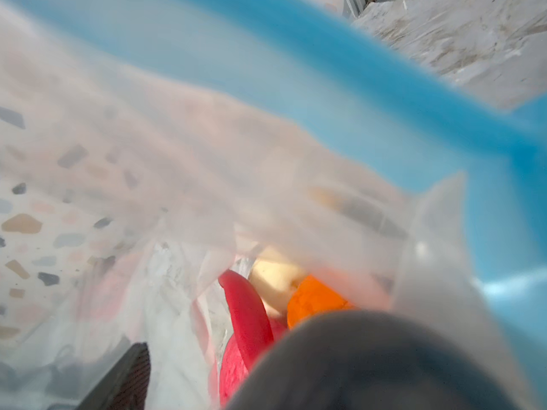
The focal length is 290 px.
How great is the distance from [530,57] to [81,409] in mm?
391

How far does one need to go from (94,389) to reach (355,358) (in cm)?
7.1

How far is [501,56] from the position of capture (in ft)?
0.978

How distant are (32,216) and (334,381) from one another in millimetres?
623

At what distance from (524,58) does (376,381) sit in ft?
1.099

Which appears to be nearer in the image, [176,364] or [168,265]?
[176,364]

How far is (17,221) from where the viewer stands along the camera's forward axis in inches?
19.27

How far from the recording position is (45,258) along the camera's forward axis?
0.536 m

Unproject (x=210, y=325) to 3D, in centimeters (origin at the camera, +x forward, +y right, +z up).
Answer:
(31.1, -7.1, -12.2)

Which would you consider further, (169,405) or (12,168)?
(12,168)

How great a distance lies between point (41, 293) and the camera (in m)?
0.562

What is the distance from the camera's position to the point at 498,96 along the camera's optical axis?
10.84 inches

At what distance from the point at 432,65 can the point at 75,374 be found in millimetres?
605

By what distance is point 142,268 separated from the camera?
0.462m

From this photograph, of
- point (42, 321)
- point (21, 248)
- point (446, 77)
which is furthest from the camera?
point (42, 321)

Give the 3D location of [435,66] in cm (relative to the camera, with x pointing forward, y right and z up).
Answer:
(34.2, 18.3, 15.0)

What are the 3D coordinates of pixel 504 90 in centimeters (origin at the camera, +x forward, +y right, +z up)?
(27.5, 20.6, 9.7)

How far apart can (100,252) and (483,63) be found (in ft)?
2.227

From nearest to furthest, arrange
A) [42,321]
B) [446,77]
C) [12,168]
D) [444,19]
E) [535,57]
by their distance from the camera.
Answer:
[535,57]
[446,77]
[444,19]
[12,168]
[42,321]

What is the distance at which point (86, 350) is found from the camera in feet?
1.365

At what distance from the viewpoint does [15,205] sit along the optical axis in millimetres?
478

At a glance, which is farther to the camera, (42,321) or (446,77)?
(42,321)

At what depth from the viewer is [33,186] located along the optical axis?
47.8 centimetres
